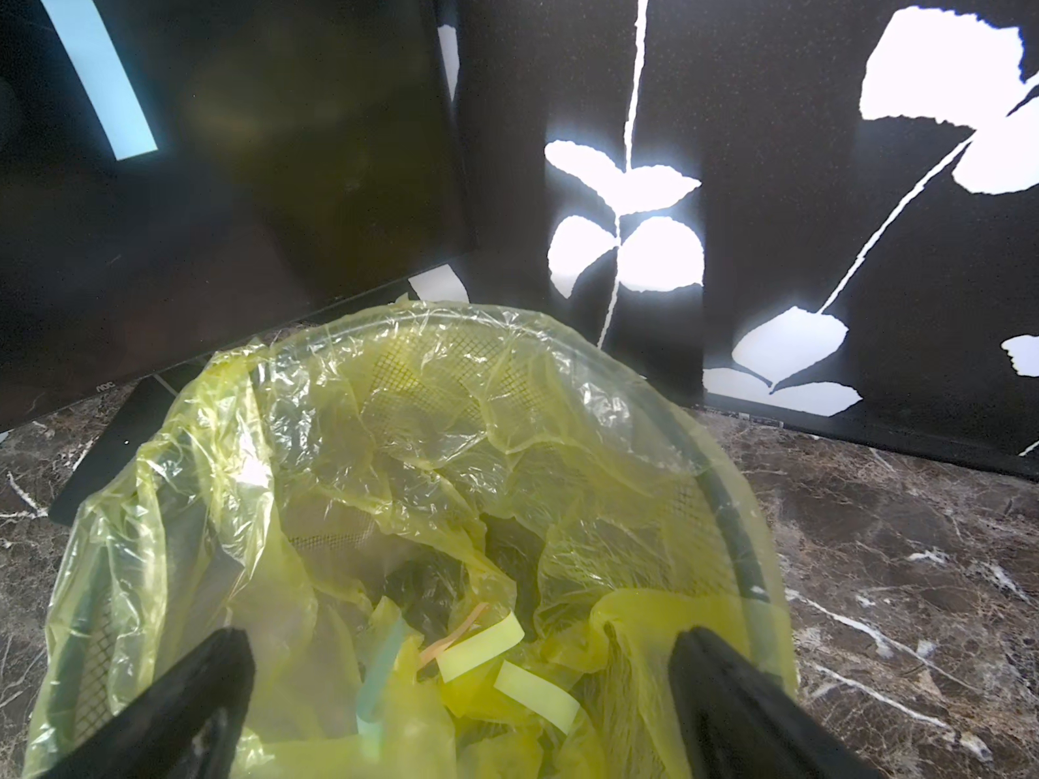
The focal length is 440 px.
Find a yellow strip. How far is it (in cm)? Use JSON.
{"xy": [537, 693], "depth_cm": 30.3}
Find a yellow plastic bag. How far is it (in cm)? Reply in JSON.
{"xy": [406, 470], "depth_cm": 28.9}
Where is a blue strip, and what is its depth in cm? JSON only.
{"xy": [89, 38], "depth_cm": 19.6}
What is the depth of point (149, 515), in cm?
17.1
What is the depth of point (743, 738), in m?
0.070
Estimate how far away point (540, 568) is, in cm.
30.4
